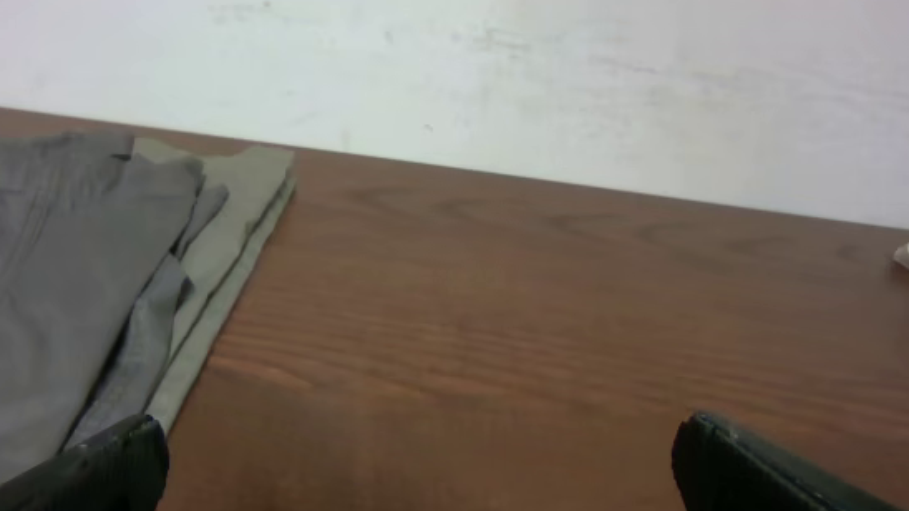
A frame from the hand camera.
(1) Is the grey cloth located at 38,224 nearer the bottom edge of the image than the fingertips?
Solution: no
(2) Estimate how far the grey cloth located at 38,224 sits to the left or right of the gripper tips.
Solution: 25.8 cm left
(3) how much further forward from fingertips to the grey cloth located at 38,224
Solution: 25.7 cm
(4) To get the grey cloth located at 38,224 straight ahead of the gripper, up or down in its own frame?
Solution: down
